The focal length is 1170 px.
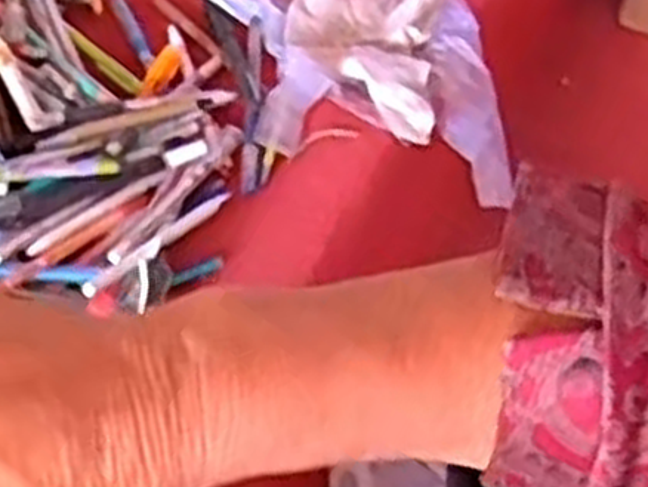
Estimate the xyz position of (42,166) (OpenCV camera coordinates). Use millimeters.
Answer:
(-175, -48, 716)

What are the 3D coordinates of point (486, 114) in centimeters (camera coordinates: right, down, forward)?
(11.5, -9.2, 83.7)

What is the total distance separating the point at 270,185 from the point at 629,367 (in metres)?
0.469

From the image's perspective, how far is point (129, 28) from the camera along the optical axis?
2.769 ft

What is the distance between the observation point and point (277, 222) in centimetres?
75.4

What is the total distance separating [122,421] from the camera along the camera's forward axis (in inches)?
11.42

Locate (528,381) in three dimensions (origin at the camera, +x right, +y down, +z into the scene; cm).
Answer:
(5.3, 3.6, 31.4)

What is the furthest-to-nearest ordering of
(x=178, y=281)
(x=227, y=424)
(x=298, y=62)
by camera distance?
1. (x=298, y=62)
2. (x=178, y=281)
3. (x=227, y=424)

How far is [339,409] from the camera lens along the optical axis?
313 mm

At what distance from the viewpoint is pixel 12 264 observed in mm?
675

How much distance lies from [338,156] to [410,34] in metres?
0.113

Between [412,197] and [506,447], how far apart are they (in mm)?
483

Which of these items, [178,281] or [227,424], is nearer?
[227,424]

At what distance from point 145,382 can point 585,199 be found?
0.467ft

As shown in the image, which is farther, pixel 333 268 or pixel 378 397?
pixel 333 268

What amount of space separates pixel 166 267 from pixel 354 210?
141 mm

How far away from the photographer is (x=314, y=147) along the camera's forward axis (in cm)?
79.2

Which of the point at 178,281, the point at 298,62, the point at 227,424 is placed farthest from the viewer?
the point at 298,62

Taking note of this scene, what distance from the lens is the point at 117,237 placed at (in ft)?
2.308

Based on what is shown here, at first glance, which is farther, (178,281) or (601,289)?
(178,281)

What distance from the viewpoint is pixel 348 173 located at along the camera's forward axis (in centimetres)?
78.7

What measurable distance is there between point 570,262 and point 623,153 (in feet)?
2.579

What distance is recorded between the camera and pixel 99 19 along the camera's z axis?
2.767ft
